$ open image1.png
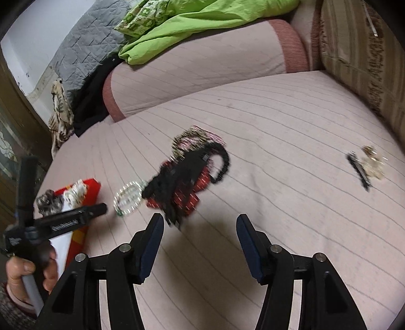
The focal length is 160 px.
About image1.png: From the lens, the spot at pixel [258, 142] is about 24.8cm away.
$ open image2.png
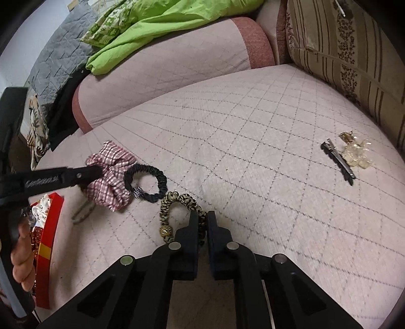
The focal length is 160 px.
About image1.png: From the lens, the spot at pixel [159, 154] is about 31.4cm away.
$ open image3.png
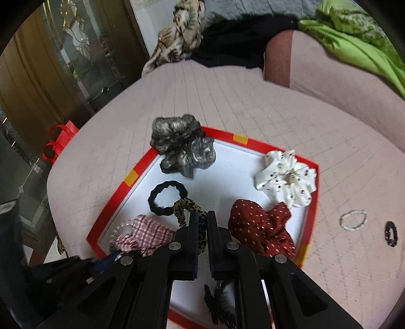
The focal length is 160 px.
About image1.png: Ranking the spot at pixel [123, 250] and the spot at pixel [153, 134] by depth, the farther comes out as the spot at pixel [153, 134].
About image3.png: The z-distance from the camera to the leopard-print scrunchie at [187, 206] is 13.4cm.
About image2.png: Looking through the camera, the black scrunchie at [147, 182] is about 20.3cm away.
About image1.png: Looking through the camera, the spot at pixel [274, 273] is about 5.3cm away.
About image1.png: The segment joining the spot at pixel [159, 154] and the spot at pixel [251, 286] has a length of 27.6cm.
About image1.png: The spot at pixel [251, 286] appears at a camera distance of 12.3cm.
